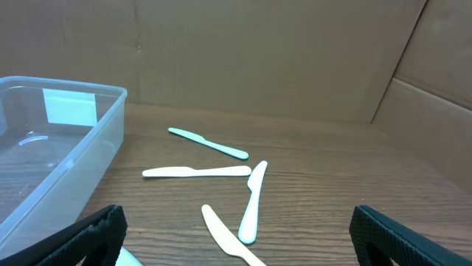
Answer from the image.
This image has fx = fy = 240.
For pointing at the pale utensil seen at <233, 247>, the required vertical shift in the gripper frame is down.
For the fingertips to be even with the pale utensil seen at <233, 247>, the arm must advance 12.7 cm.
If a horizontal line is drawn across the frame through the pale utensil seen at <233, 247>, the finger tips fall above it.
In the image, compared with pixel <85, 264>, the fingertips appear higher.
